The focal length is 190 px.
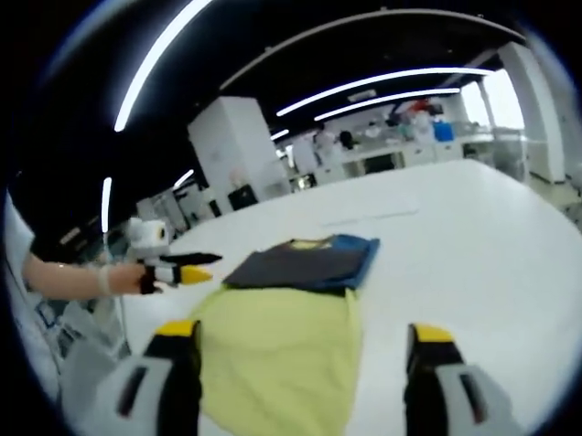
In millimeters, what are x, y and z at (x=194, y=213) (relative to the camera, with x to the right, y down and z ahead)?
(-3114, -198, 5637)

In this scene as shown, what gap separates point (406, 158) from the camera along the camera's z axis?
1922 mm

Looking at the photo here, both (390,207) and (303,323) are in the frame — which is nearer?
(303,323)

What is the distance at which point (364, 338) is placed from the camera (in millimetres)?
179

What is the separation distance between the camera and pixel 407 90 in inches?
175.07

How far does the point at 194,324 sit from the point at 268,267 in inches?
13.12

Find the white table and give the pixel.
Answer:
(475, 236)

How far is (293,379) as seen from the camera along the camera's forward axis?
6.13 inches

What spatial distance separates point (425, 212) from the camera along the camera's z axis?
39.1cm

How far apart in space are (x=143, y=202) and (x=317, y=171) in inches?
212.15

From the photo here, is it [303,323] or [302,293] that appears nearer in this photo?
[303,323]

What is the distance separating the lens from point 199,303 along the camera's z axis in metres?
0.388

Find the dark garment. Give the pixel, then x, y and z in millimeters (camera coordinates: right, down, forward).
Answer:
[300, 263], at (19, 93, 381)

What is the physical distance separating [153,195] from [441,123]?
710.4cm

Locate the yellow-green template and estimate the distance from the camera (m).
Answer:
[274, 350], 0.206 m

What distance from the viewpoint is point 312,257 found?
1.273ft

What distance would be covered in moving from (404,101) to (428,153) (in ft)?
16.512

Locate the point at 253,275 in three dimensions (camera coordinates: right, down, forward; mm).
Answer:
(-82, 126, 402)

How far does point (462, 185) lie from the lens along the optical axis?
43.3 cm

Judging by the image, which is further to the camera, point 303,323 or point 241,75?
point 241,75
